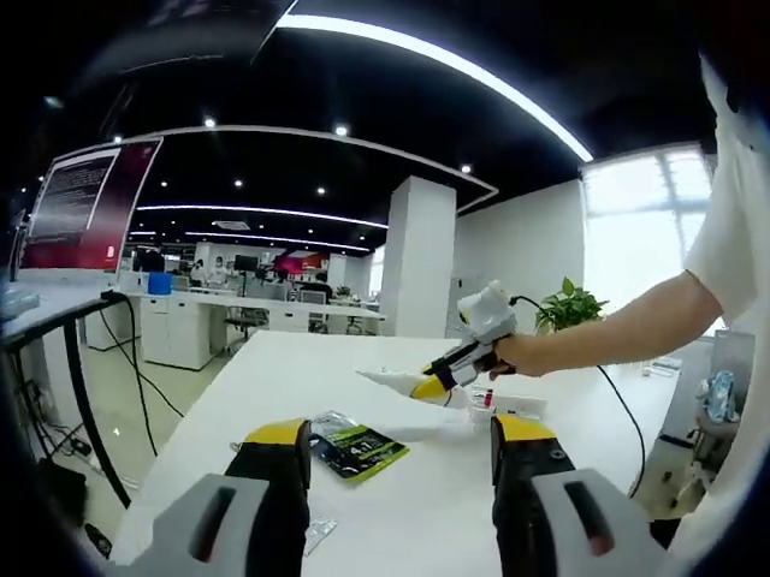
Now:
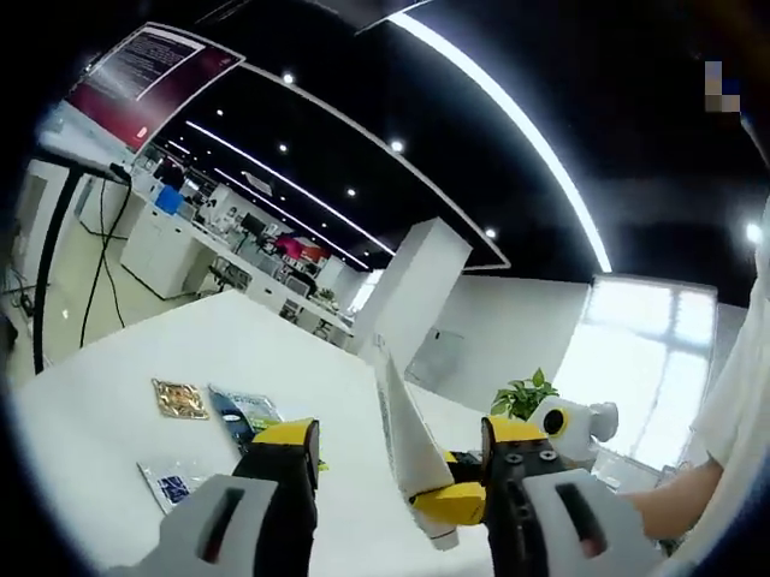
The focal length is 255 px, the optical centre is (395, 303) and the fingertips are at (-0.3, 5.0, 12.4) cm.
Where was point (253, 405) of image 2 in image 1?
[325, 424]
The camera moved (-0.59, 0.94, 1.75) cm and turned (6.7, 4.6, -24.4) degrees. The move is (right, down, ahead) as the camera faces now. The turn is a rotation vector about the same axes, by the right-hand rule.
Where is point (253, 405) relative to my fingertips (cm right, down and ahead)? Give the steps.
Same point in image 1: (325, 424)
Lens distortion: too large to triangulate
Depth ≈ 28.3 cm
Right of the camera ≈ -19.1 cm
Down from the camera ≈ 13.8 cm
Offset = (right, down, depth) - fingertips = (-19.1, 13.8, 28.3) - (-0.3, 5.0, 12.4) = (-18.8, 8.8, 15.9) cm
Between the fingers? no
